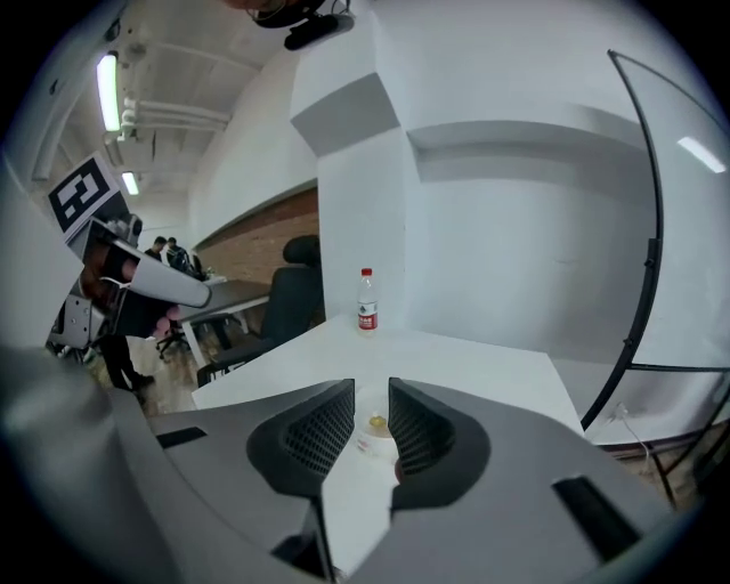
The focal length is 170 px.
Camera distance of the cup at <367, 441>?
184 mm
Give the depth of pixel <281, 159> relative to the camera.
817 mm
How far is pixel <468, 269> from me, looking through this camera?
600 mm
